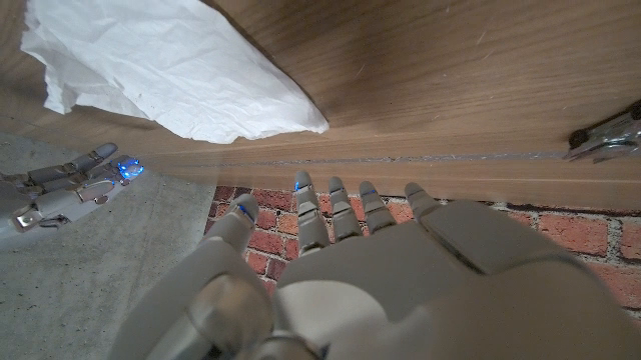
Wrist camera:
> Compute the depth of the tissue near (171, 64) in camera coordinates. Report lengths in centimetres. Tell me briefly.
The distance from the camera to the tissue near (171, 64) is 18.2 cm.
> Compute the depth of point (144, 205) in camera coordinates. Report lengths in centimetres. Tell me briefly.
The distance from the camera to point (144, 205) is 79.6 cm.
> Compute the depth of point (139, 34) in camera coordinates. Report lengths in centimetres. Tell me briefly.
The distance from the camera to point (139, 34) is 15.6 cm.
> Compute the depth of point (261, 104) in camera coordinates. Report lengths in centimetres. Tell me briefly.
The distance from the camera to point (261, 104) is 21.4 cm.
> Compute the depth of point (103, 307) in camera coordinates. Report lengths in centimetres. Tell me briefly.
The distance from the camera to point (103, 307) is 71.2 cm.
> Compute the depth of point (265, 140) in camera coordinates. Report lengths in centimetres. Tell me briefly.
The distance from the camera to point (265, 140) is 32.1 cm.
